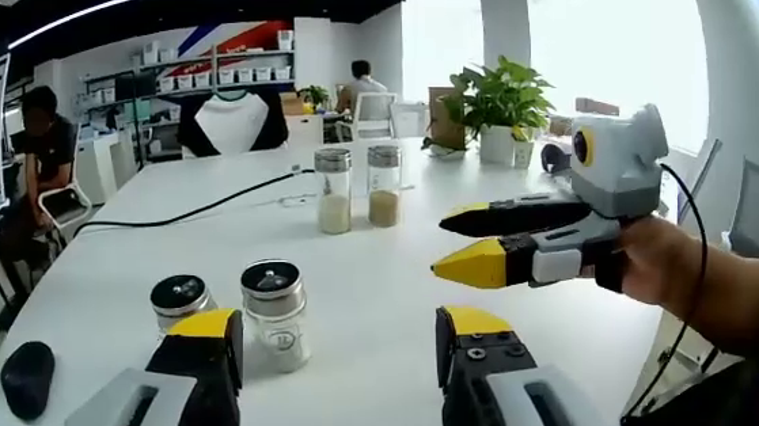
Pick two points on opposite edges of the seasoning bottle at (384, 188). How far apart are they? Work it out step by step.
True size: about 13.0 cm
Edge pixels: (384, 145), (384, 225)
Size in pixels = 225 - 145 = 80 px
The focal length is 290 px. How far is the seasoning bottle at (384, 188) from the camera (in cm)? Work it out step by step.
Distance from the camera = focal length * true size / size in pixels = 290 * 13.0 / 80 = 47.1 cm
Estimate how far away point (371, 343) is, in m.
0.231
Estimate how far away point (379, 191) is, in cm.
45.1
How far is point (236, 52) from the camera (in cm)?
456.0
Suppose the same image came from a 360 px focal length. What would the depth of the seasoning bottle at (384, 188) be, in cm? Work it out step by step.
Distance from the camera = focal length * true size / size in pixels = 360 * 13.0 / 80 = 58.5 cm
